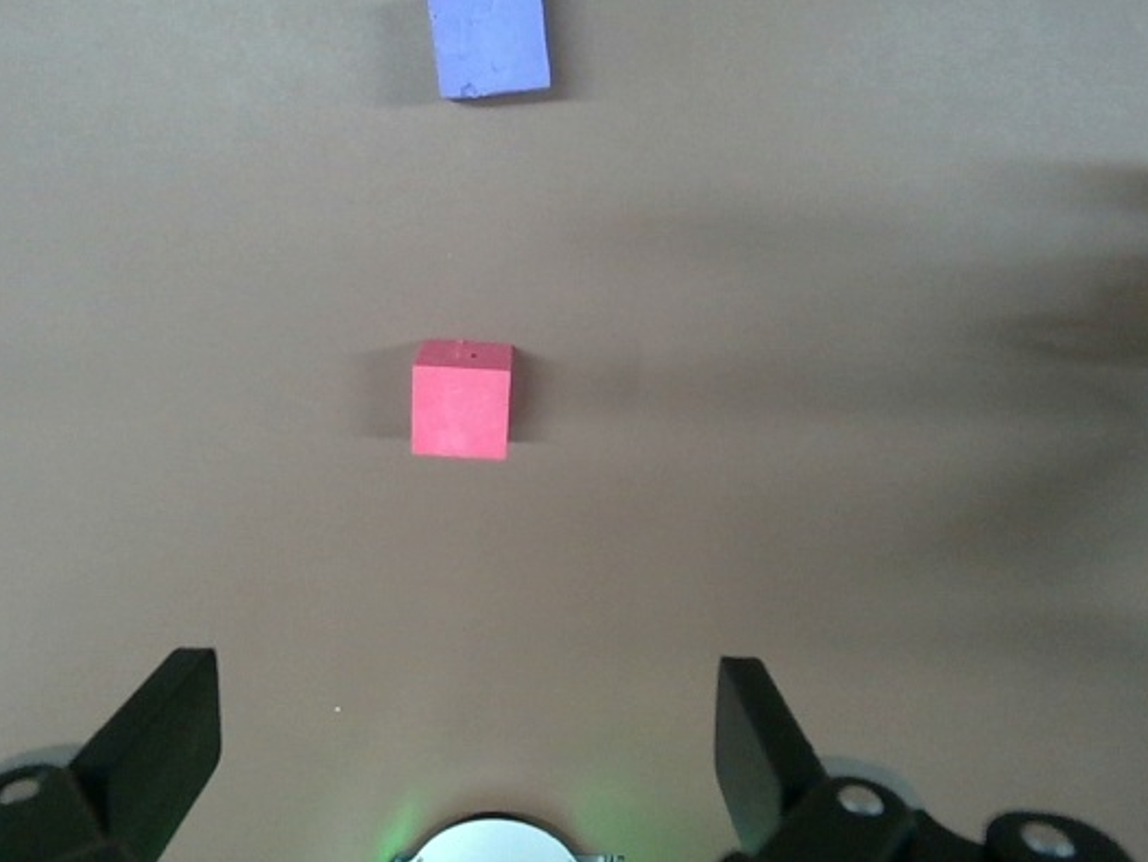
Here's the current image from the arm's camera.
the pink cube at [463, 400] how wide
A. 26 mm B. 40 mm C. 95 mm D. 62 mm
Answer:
D. 62 mm
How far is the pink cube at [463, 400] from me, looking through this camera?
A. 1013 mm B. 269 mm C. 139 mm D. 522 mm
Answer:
D. 522 mm
